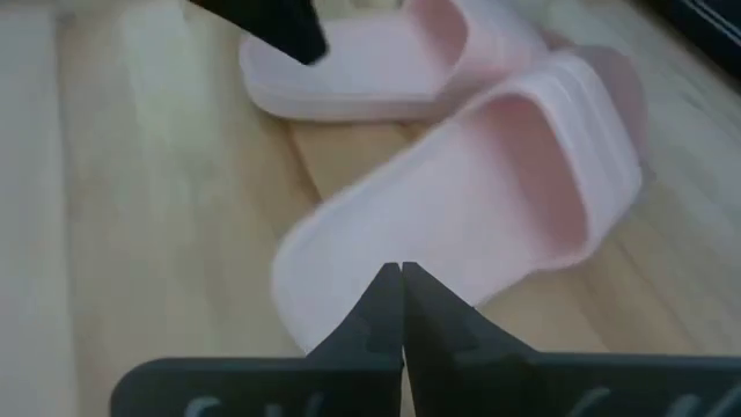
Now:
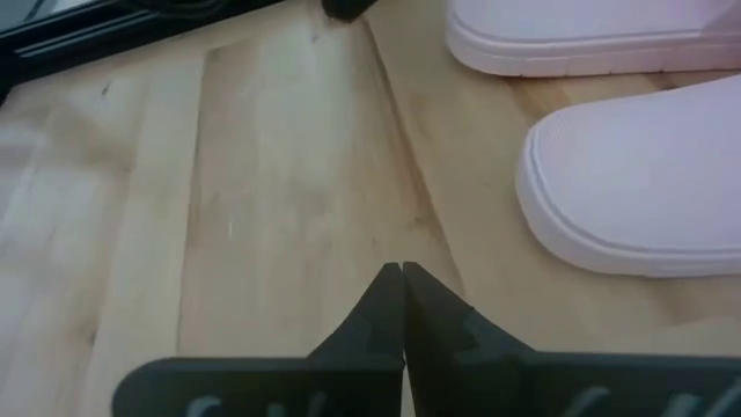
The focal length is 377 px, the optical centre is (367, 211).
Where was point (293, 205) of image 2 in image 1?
[183, 173]
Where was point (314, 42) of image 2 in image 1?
[187, 19]
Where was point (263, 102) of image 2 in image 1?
[137, 75]
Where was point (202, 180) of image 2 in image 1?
[75, 151]
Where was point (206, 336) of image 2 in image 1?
[107, 293]
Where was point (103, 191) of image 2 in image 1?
out of view
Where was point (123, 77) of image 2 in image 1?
out of view
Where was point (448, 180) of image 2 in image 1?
[320, 151]
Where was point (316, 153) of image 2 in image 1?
[201, 127]
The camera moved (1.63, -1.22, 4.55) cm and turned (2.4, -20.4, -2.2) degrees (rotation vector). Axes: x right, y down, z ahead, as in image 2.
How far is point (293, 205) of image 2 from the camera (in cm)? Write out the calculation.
In image 1: (183, 173)
Lens distortion: small
Without the rotation = (183, 173) rotated by (-2.4, 20.4, 2.2) degrees = (331, 188)
Parallax in x = 331 - 293 = 38 px
Pixels from centre = 331 - 367 = -36 px
Depth = (focal length * move right - pixels from centre * move ahead) / parallax = (377 * 1.63 - (-36) * 4.55) / 38 = (614.51 - (-163.8)) / 38 = 778.31 / 38 = 20.5 cm
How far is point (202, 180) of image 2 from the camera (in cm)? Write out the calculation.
In image 1: (75, 151)
Lens distortion: small
Without the rotation = (75, 151) rotated by (-2.4, 20.4, 2.2) degrees = (252, 169)
Parallax in x = 252 - 202 = 50 px
Pixels from centre = 252 - 367 = -115 px
Depth = (focal length * move right - pixels from centre * move ahead) / parallax = (377 * 1.63 - (-115) * 4.55) / 50 = (614.51 - (-523.25)) / 50 = 1137.76 / 50 = 22.8 cm
